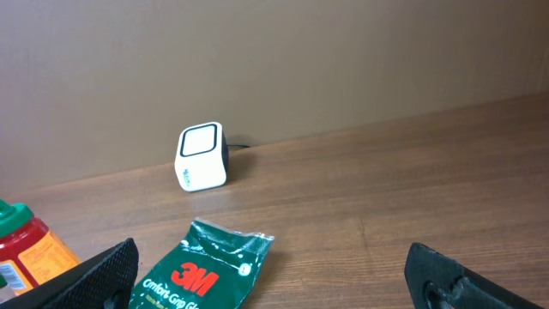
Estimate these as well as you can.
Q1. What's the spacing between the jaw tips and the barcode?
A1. 0.274m.

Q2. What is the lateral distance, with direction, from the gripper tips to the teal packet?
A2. Left: 0.078m.

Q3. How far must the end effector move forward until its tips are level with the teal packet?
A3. 0.150m.

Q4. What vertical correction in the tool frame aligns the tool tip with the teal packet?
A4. Down: 0.183m.

